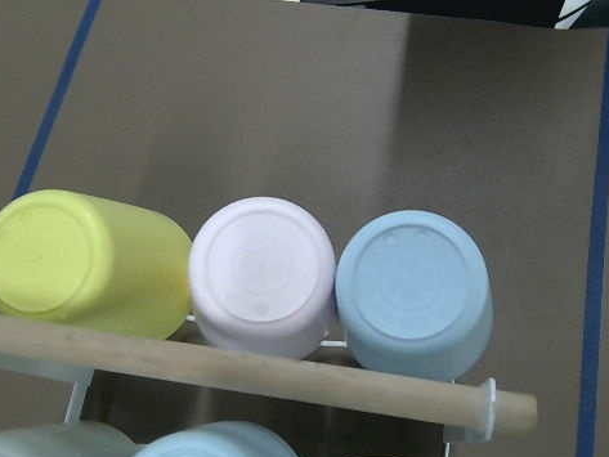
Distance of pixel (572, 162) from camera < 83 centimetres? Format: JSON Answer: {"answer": true}
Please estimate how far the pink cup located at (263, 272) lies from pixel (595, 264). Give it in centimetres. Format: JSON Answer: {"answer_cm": 24.7}
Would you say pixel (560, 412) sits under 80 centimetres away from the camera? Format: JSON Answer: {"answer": true}
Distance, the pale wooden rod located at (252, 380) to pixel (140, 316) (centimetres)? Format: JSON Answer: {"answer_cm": 9.1}
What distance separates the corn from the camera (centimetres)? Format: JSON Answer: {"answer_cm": null}
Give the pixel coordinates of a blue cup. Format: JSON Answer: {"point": [413, 290]}
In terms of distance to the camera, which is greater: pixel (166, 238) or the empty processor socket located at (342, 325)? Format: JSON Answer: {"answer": null}
